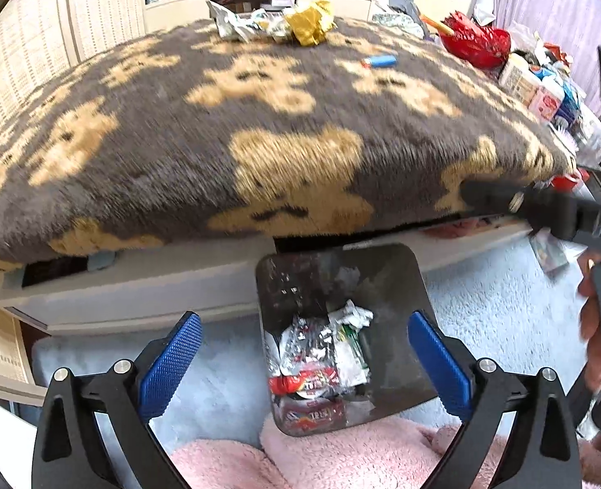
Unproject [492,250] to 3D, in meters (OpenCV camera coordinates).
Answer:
(0.571, 0.021, 0.597)

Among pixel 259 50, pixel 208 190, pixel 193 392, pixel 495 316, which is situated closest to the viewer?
pixel 208 190

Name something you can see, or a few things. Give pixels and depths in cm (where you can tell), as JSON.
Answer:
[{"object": "gold wrapper", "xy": [310, 20]}, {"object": "dark square trash bin", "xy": [393, 305]}, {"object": "red basket", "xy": [477, 43]}, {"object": "blue lighter", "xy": [379, 60], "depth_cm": 21.3}]

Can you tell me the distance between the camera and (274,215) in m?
0.176

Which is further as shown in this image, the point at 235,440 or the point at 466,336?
the point at 466,336

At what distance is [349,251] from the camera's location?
0.291 meters

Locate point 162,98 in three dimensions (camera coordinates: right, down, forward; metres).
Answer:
(-0.112, -0.117, 0.158)

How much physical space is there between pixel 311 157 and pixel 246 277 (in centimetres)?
20.8

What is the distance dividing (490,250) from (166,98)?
32.05 inches

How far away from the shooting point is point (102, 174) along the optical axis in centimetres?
11.7

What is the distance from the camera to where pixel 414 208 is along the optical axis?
219 mm

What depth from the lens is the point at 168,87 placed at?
16.9 cm

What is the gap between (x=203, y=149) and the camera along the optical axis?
0.131 m

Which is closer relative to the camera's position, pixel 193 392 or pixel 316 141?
pixel 316 141

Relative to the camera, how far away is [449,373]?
2.68 inches

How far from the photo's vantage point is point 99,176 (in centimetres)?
11.6

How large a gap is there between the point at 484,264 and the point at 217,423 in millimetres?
746

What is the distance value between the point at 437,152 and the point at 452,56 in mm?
464
